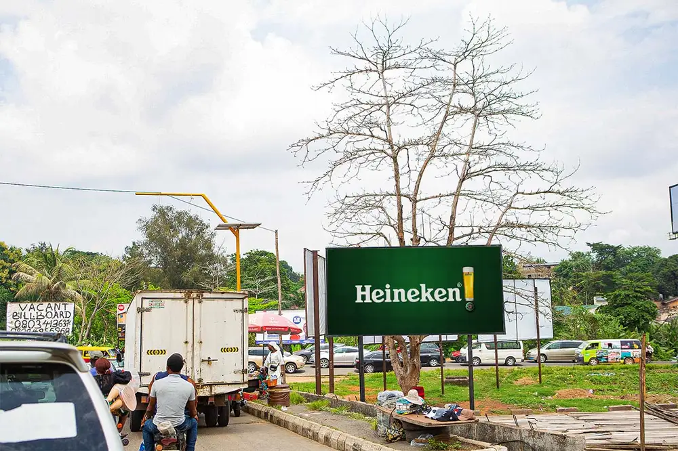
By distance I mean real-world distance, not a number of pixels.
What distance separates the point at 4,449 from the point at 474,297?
44.1 feet

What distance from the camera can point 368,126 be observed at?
20.2 meters

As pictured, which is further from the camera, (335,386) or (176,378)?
(335,386)

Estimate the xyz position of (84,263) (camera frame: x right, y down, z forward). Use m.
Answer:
(-16.70, 2.51, 48.41)

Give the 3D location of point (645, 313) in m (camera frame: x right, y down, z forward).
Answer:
(23.61, 6.82, 56.91)

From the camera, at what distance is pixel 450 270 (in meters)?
16.1

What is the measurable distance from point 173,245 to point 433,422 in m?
62.9

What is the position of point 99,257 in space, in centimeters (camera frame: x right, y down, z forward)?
(-2104, 283, 6475)

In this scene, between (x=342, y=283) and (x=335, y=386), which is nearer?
(x=342, y=283)

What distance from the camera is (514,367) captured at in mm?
43656

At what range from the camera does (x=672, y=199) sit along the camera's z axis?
3816 cm

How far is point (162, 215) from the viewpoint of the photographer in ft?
237

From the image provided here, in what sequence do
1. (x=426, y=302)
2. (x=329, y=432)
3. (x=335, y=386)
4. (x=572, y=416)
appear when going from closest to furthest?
1. (x=329, y=432)
2. (x=426, y=302)
3. (x=572, y=416)
4. (x=335, y=386)

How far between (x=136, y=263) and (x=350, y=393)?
35.2m

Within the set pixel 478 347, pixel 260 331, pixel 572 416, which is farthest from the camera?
pixel 478 347

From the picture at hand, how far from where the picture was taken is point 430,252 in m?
16.0

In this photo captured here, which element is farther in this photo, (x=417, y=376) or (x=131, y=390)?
(x=417, y=376)

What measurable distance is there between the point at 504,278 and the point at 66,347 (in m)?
22.1

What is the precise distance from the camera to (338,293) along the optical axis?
16.1 meters

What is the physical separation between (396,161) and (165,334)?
8.27 m

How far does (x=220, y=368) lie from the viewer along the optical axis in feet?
52.3

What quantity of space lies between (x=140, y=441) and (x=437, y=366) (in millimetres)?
36821

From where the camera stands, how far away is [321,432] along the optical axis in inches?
529
